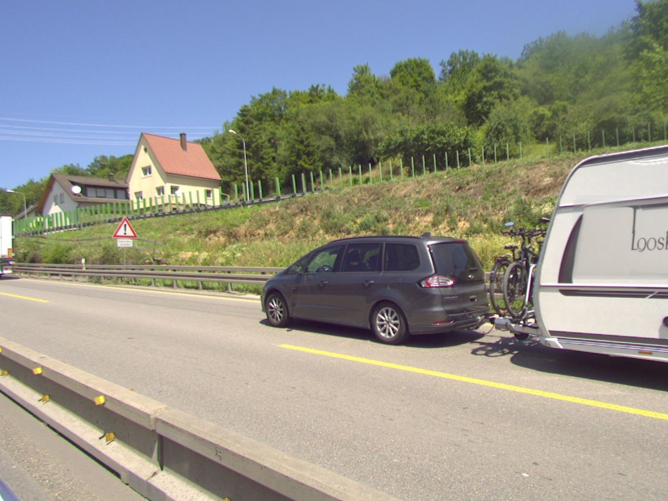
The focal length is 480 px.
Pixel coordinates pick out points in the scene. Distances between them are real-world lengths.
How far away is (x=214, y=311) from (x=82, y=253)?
916 inches

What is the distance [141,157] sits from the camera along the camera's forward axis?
195 ft

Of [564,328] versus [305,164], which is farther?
[305,164]

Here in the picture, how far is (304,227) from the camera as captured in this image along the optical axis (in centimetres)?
2546

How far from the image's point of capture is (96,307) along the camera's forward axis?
14586 mm

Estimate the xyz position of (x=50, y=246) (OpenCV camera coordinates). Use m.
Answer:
(-20.37, -0.30, 36.34)

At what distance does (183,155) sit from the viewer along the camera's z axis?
2416 inches

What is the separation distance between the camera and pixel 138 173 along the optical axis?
59889mm

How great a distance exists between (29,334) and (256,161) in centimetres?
5202

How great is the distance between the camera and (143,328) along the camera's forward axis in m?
9.84

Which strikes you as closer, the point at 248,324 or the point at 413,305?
the point at 413,305

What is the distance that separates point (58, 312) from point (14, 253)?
20775mm

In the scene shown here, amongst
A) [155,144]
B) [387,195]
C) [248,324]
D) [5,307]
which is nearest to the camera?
[248,324]

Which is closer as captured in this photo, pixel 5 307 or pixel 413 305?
pixel 413 305

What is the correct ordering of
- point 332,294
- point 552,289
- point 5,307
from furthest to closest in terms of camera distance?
1. point 5,307
2. point 332,294
3. point 552,289

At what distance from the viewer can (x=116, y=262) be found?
28361 millimetres

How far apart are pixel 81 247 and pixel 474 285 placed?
33.3m

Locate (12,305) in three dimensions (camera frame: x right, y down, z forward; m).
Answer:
(-9.93, 1.67, 15.71)

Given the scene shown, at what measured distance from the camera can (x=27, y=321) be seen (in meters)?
11.6

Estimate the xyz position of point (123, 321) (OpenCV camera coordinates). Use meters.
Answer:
(-4.74, 1.56, 11.27)

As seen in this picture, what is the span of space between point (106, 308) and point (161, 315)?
2790 millimetres

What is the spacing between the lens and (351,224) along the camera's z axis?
23399mm

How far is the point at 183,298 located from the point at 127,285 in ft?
25.2
